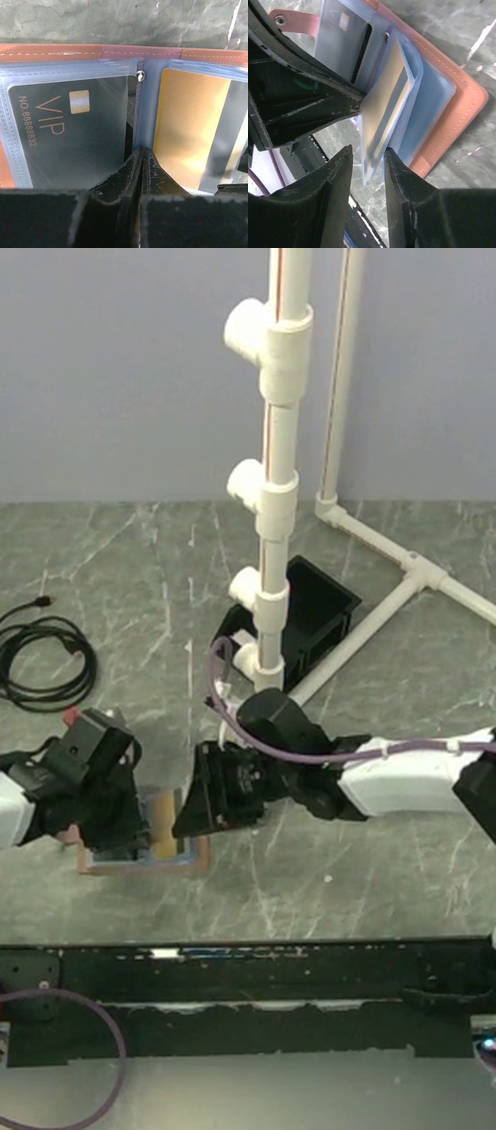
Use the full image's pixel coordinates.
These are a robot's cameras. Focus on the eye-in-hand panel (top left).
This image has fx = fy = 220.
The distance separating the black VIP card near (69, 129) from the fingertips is 58 millimeters.
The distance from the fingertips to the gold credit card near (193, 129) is 38 millimeters.
